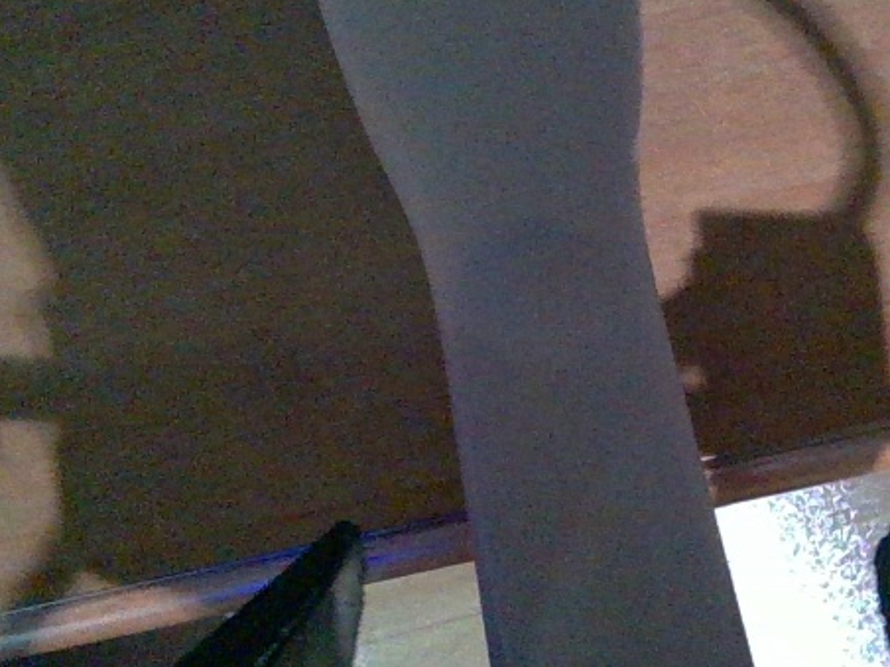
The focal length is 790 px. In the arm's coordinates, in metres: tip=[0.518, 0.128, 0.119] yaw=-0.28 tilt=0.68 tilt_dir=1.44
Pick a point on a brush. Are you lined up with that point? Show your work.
Brush: pixel (552, 388)
Spot straight below the gripper: (613, 553)
Gap right in the picture ≈ -0.008 m
Gap up in the picture ≈ 0.020 m
Picture right, in the arm's axes = (cos(yaw), sin(yaw)) = (cos(-0.28), sin(-0.28)) = (0.961, -0.276)
Picture up, in the arm's axes = (-sin(yaw), cos(yaw)) = (0.276, 0.961)
Move = gap right × picture right + gap up × picture up = -0.008 × (0.961, -0.276) + 0.020 × (0.276, 0.961) = (-0.002, 0.021) m
Target = tip + move = (0.518, 0.128) + (-0.002, 0.021) = (0.516, 0.149) m
Distance to move = √((-0.002)² + 0.021²) = 0.021 m
Lined up (within 0.02 m)? 0.021 ≥ 0.02, so no
